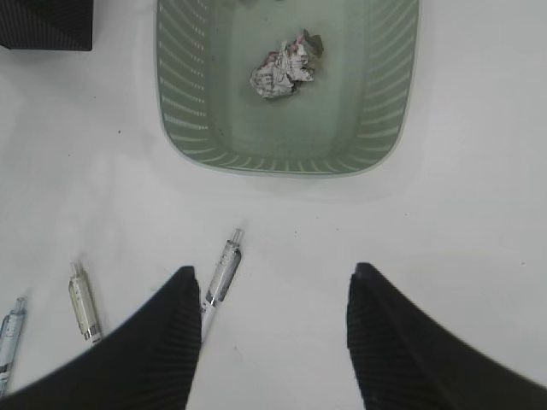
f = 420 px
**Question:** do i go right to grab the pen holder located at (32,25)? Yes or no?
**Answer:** No.

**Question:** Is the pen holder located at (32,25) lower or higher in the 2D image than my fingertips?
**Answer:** Higher.

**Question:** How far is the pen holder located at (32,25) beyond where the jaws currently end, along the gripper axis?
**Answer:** 8.3 in.

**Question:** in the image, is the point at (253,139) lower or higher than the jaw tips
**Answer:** Higher.

